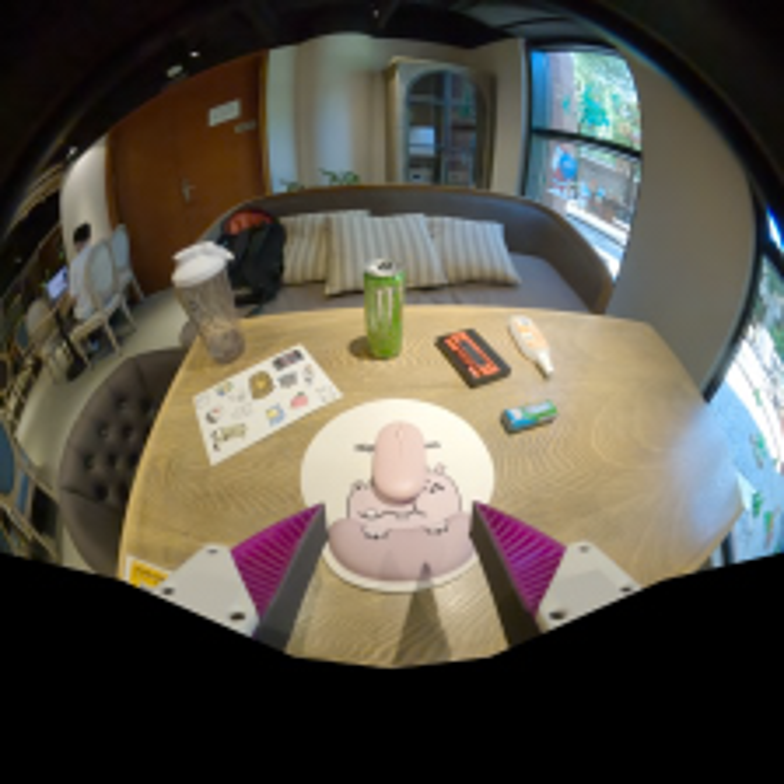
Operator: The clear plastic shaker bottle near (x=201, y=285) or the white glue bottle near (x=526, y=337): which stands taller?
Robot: The clear plastic shaker bottle
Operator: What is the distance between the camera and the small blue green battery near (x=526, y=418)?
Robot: 38.4cm
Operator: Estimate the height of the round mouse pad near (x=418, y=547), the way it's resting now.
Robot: 2.1cm
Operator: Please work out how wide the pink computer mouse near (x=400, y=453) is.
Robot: 5.8cm
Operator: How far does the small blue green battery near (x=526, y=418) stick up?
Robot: 2.2cm
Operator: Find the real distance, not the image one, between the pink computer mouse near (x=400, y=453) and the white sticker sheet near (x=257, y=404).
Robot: 22.8cm
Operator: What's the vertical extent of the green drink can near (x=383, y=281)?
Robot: 14.6cm
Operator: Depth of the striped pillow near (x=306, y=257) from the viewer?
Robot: 117.2cm
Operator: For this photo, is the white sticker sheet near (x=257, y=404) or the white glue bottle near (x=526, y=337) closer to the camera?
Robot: The white sticker sheet
